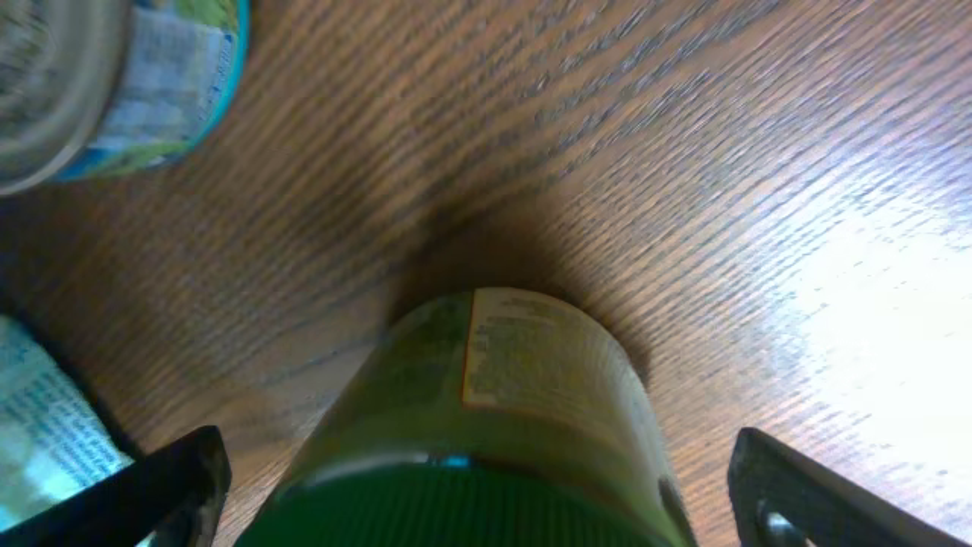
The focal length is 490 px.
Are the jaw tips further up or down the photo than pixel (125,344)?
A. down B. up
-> A
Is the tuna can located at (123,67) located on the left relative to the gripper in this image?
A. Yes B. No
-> A
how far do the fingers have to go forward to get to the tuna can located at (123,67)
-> 10 millimeters.
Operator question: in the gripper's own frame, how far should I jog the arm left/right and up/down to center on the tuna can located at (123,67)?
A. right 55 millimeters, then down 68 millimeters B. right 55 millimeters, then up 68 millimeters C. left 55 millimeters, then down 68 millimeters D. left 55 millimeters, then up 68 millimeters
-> D
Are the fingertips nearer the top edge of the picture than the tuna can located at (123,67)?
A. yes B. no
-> B
